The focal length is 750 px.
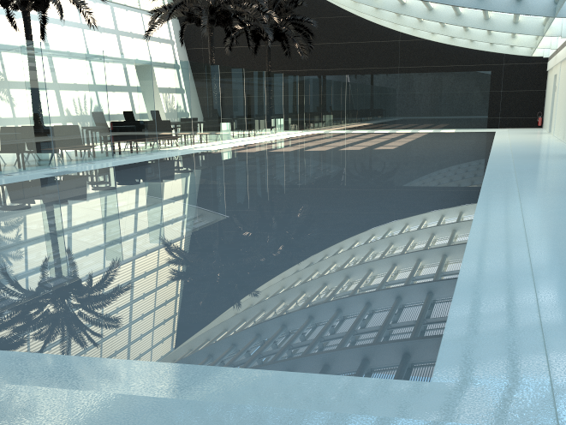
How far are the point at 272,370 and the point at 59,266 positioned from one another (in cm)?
341

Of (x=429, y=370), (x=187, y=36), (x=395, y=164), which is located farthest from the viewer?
(x=187, y=36)

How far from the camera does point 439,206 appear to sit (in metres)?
10.1

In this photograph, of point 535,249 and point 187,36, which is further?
point 187,36

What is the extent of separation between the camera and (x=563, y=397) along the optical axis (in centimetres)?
322

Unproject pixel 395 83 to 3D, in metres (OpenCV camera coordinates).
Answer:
(5.57, -6.20, 39.35)

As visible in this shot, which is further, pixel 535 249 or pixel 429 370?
pixel 535 249

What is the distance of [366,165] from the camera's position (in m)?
17.4

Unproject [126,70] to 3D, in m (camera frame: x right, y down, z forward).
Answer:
(-4.23, -3.71, 21.58)

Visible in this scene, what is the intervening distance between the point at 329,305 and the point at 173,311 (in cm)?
106

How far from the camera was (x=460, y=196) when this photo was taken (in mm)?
11226

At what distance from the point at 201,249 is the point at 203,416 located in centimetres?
426

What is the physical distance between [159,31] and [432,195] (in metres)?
31.5

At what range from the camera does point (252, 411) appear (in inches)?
123

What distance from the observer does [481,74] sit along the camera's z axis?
38.2 meters

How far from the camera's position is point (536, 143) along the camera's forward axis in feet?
80.7

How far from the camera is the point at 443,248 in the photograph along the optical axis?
23.3ft

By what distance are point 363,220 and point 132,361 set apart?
539cm

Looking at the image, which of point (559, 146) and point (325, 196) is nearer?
point (325, 196)

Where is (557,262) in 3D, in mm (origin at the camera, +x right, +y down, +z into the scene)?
(2243, 402, 6158)

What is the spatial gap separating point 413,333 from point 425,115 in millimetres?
35705

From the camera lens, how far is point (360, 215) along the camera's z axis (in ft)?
31.0

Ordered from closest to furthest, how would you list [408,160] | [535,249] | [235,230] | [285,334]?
[285,334] → [535,249] → [235,230] → [408,160]
